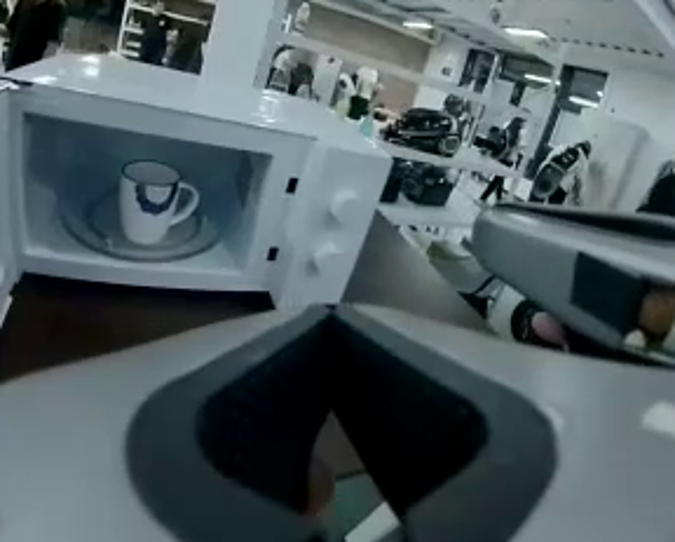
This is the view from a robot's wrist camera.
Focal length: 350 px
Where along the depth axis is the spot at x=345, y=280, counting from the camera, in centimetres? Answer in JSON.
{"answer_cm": 49.4}
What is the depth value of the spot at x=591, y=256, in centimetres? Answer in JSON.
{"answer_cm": 10.7}
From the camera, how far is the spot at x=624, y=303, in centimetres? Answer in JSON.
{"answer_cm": 9.8}
